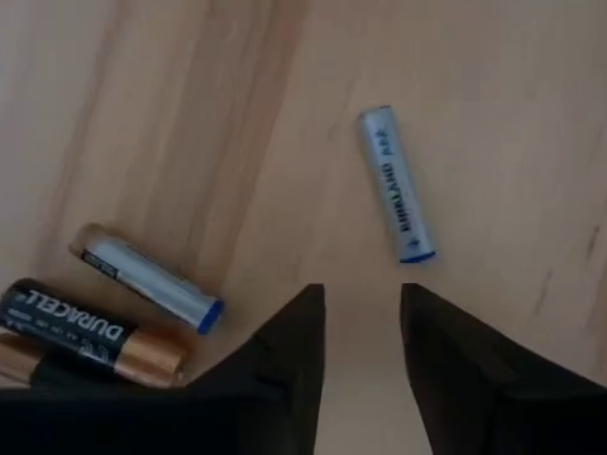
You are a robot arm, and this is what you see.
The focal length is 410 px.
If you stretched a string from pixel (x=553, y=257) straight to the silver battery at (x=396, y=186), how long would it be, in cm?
5.2 centimetres
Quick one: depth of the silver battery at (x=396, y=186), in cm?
11.5 centimetres
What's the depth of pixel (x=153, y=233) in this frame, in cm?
11.7 centimetres
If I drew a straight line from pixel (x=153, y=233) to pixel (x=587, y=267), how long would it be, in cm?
12.8 centimetres
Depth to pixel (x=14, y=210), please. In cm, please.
11.7 centimetres
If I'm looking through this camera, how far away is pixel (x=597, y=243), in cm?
11.8 centimetres
